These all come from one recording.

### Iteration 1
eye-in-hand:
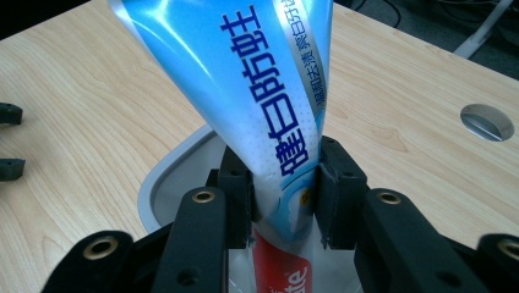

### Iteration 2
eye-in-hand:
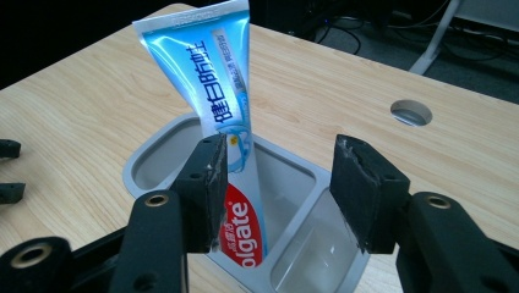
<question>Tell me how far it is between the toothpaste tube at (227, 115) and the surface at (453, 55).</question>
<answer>70.4 inches.</answer>
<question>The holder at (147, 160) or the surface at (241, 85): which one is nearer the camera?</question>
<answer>The surface at (241, 85).</answer>
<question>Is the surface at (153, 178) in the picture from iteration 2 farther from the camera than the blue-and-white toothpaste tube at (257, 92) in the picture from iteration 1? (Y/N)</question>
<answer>Y.</answer>
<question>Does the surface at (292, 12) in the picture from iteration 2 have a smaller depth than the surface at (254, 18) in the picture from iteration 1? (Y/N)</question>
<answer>N.</answer>
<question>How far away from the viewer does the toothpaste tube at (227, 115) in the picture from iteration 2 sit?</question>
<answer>5.5 inches.</answer>
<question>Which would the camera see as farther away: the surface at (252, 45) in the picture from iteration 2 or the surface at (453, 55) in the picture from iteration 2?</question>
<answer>The surface at (453, 55) in the picture from iteration 2.</answer>
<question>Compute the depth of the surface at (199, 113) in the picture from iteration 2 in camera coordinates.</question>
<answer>5.3 inches.</answer>
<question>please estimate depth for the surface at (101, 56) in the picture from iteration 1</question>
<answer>13.8 inches.</answer>
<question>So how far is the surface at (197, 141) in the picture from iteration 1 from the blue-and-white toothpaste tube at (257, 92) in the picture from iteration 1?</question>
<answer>3.0 inches.</answer>
